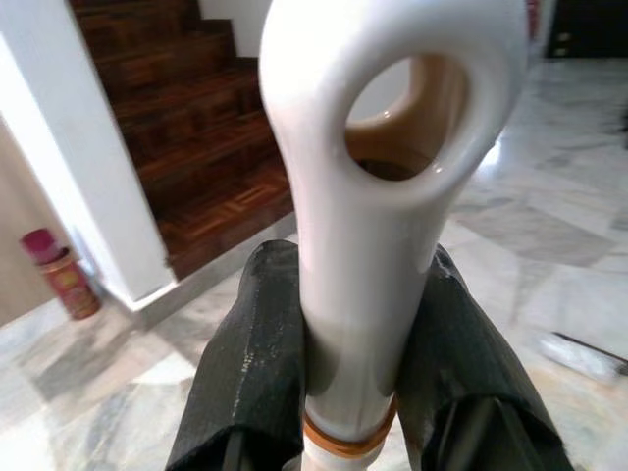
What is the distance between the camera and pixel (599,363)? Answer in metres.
0.877
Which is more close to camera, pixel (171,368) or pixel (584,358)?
pixel (584,358)
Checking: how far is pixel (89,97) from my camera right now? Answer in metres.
0.912
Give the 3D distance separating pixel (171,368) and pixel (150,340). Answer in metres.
0.142
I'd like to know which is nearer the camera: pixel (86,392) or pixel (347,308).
pixel (347,308)
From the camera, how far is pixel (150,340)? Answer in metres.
1.146
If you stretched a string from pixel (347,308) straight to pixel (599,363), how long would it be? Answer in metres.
1.061
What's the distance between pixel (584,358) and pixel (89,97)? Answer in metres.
1.270
